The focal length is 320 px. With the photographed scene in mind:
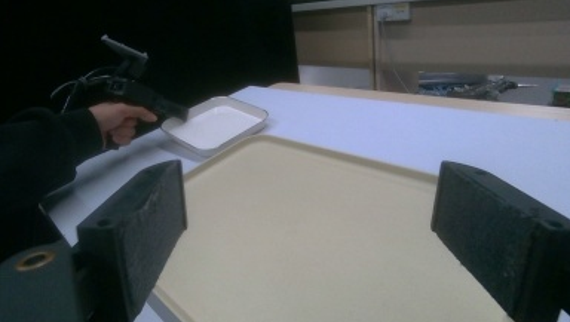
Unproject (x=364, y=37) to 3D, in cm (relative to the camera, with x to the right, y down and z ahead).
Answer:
(31.5, -48.9, 127.3)

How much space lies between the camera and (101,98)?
523mm

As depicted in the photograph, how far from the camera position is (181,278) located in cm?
29.7

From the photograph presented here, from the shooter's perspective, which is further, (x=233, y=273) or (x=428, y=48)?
(x=428, y=48)

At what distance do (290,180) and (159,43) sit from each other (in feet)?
1.767

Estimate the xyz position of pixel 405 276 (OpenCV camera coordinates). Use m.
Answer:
(0.097, 0.093, 0.263)

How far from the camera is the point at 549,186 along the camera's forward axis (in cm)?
32.7

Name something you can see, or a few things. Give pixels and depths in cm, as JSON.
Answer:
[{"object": "beige tray", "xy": [299, 177], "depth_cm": 41.0}, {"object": "small tray", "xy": [217, 125], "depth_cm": 59.6}]

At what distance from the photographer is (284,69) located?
3.467 feet

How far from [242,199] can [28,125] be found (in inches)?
11.43

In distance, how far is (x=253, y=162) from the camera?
459 millimetres

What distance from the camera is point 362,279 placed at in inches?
10.55

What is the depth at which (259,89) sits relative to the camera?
744 mm

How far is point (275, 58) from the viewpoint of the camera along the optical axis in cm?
101.9

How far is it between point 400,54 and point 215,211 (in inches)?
42.95

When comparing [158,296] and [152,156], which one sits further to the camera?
[152,156]

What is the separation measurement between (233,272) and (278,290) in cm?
4.8

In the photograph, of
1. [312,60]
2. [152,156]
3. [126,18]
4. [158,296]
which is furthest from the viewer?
[312,60]
